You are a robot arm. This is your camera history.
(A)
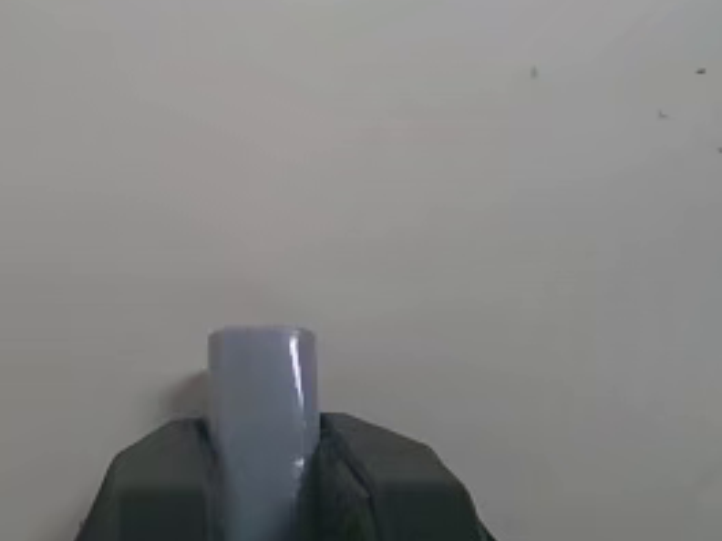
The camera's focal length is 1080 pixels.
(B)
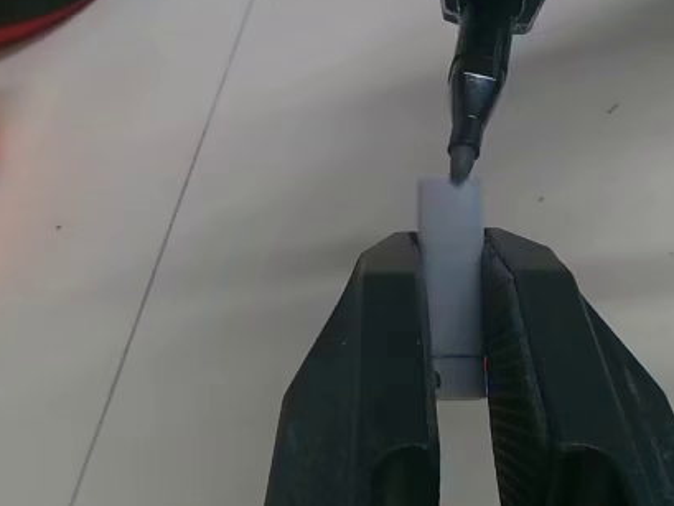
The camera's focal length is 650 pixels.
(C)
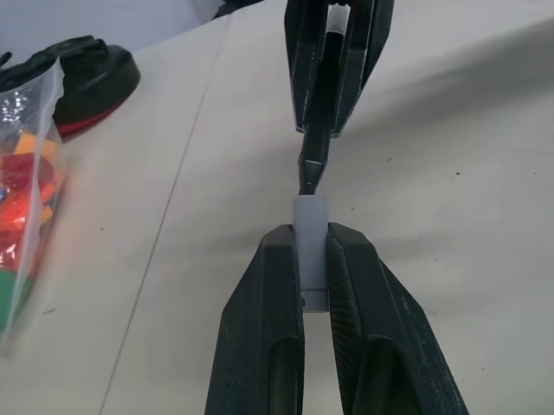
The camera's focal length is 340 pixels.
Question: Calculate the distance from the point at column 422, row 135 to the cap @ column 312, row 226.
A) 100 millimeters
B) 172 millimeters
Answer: B

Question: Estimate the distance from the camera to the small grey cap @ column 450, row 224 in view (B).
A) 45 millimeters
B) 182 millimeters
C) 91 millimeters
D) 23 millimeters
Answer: C

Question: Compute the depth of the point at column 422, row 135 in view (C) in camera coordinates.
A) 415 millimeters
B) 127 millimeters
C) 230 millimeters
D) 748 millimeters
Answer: C

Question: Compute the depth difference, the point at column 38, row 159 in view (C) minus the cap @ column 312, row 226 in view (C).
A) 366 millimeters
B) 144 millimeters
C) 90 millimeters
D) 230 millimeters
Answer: D

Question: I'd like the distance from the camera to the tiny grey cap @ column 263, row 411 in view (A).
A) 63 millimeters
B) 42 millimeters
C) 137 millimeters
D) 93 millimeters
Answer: D

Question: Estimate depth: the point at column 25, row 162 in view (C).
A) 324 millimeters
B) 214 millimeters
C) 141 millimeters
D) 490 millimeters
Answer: A

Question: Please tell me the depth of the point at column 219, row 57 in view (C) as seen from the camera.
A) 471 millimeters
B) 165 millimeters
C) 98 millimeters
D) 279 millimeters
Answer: A

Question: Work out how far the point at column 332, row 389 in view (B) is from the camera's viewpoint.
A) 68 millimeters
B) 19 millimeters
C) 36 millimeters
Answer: A

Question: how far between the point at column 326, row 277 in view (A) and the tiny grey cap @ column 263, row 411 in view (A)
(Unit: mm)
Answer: 19 millimeters.

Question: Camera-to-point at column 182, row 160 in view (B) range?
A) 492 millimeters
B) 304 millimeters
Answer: B

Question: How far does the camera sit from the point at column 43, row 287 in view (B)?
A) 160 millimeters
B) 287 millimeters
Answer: B

